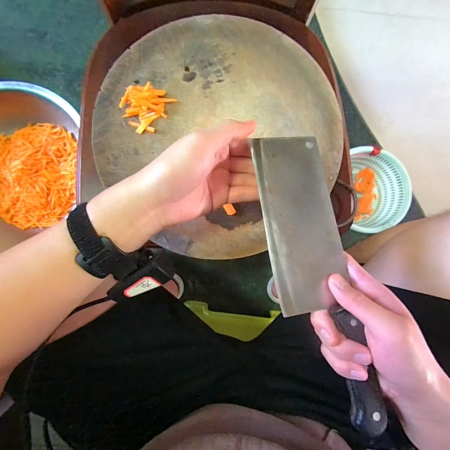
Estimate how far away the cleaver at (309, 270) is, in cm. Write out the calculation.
Endpoints: (281, 137), (358, 430)
Actual span ≈ 30.0 cm
Span in the image = sqrt((358 - 281)^2 + (430 - 137)^2) = 303 px
Focal length ≈ 250 px
Depth = focal length * actual span / span in the image = 250 * 30.0 / 303 = 24.8 cm
